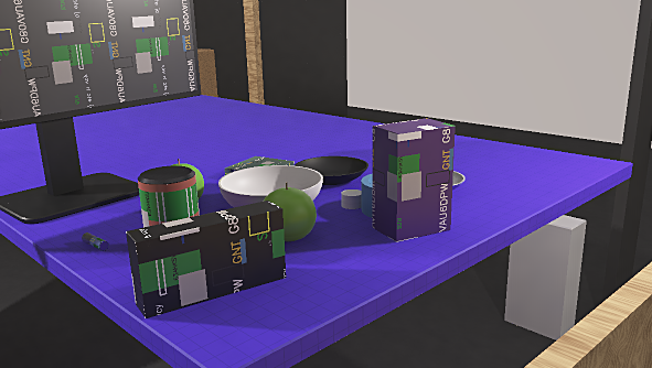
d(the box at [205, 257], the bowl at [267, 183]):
37 cm.
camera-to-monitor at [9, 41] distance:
92 cm.
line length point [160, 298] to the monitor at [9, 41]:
54 cm.
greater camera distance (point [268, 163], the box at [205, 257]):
Point [268, 163].
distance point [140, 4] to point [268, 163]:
37 cm.
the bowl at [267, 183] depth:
102 cm.
